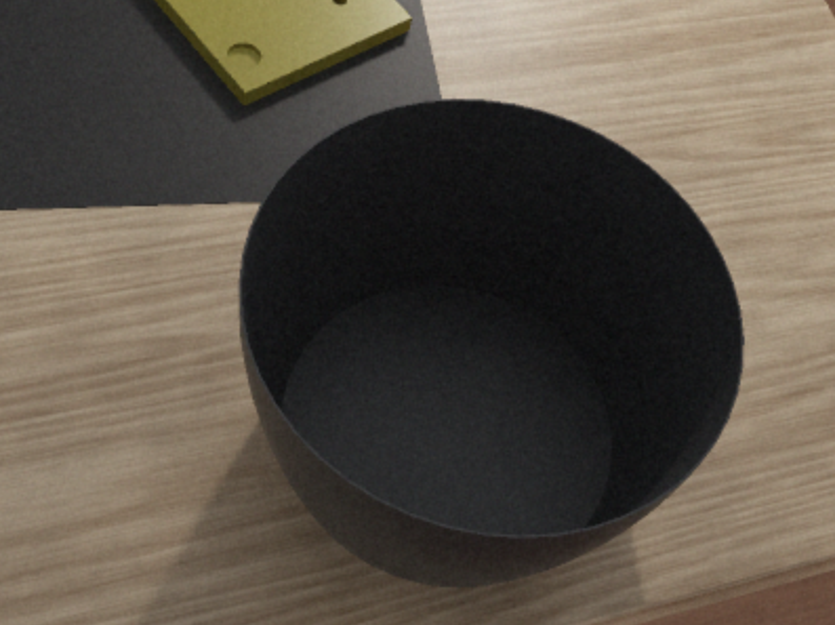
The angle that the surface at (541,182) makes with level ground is 79 degrees.
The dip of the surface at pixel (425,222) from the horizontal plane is 74 degrees.
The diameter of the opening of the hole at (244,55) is 0.02 m.
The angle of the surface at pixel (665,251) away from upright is 9 degrees.
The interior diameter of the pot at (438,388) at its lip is 0.25 m.
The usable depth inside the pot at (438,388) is 0.14 m.
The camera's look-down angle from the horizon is 57 degrees.
